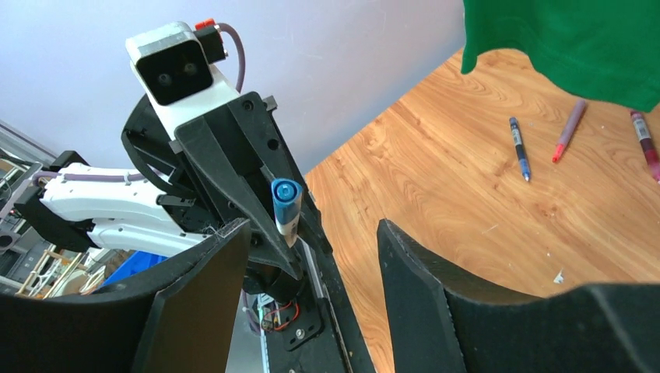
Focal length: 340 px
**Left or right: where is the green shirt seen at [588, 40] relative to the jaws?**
right

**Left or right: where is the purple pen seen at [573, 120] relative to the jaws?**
right

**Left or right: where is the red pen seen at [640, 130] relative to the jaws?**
right

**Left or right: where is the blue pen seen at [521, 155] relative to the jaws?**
right

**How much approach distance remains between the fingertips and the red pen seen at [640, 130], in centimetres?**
about 20.6 cm

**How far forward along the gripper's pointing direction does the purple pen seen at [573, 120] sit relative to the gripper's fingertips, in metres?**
about 0.259 m

